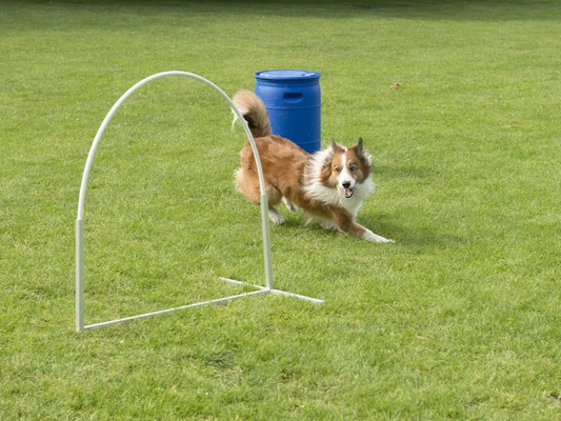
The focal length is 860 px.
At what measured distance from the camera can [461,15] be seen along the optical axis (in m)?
27.2

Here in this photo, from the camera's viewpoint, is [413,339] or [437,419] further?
[413,339]

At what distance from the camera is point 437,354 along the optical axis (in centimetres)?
454

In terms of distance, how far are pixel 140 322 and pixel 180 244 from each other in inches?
61.7

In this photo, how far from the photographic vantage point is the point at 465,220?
704 cm

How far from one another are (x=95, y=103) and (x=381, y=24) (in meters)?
13.3

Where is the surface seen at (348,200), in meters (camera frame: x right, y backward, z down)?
(0.53, -6.65, -0.08)

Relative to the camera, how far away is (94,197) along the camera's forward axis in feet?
25.2

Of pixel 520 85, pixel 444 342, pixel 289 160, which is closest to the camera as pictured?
pixel 444 342

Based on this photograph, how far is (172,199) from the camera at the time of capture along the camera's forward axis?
7.67 m

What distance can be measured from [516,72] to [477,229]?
9590mm

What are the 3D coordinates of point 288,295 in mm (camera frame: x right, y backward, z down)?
(53, -5340, 528)

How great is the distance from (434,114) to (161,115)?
3725 millimetres

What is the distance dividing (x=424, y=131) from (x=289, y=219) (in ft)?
13.0

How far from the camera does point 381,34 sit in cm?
2164

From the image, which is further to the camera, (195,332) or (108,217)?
(108,217)

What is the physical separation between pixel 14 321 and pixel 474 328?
2.63 meters

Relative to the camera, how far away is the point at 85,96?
12.8 metres

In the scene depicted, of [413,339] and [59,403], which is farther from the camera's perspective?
[413,339]

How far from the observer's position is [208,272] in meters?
5.86

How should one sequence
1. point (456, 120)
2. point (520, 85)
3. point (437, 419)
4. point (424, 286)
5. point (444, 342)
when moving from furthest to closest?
point (520, 85) > point (456, 120) > point (424, 286) > point (444, 342) > point (437, 419)

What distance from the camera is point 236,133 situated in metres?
10.3

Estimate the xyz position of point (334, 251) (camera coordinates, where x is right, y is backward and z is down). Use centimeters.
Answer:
(40, -636, 30)
